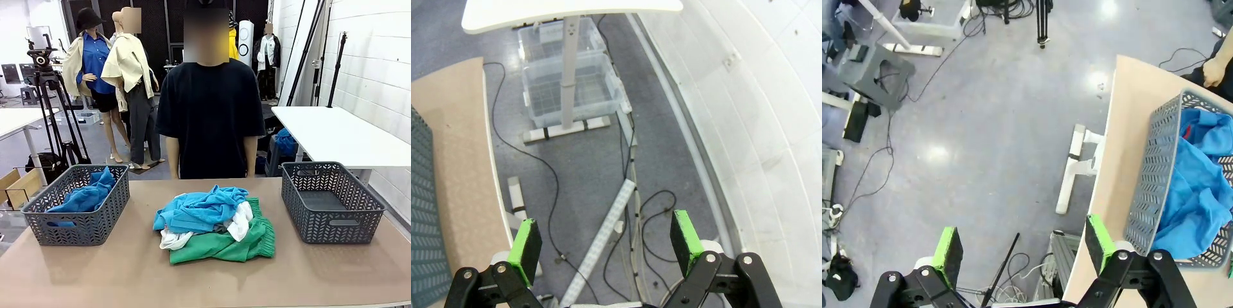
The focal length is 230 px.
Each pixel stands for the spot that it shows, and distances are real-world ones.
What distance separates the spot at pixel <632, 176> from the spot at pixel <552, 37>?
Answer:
about 1.11 metres
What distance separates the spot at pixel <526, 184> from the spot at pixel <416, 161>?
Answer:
about 0.96 metres
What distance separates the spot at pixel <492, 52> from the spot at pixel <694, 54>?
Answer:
about 1.36 metres
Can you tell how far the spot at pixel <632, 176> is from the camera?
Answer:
about 1.30 metres
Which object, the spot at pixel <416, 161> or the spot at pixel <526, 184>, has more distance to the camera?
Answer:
the spot at pixel <526, 184>
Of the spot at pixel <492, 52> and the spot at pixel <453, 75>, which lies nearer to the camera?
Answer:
the spot at pixel <453, 75>
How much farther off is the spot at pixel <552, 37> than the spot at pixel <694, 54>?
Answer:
about 0.23 metres
